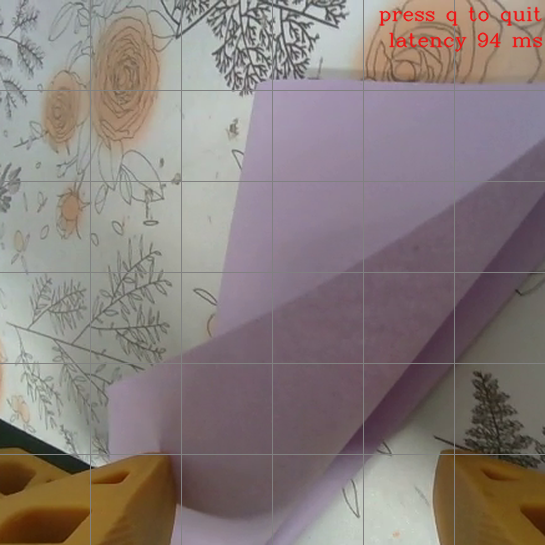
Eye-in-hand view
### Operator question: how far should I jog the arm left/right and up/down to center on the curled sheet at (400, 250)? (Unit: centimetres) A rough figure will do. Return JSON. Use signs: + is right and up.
{"right_cm": 2, "up_cm": 4}

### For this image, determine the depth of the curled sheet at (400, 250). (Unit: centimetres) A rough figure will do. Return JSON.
{"result_cm": 8}

